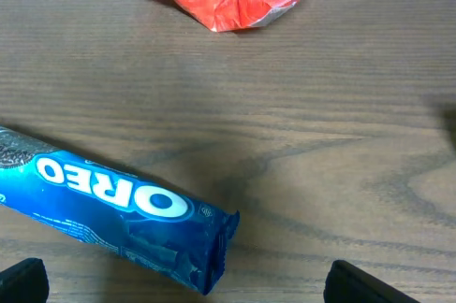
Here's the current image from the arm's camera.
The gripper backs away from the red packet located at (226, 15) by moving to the left.
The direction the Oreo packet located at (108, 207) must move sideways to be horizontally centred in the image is right.
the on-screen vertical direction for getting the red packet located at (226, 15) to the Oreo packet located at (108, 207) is down
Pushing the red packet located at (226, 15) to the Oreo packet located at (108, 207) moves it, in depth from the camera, closer
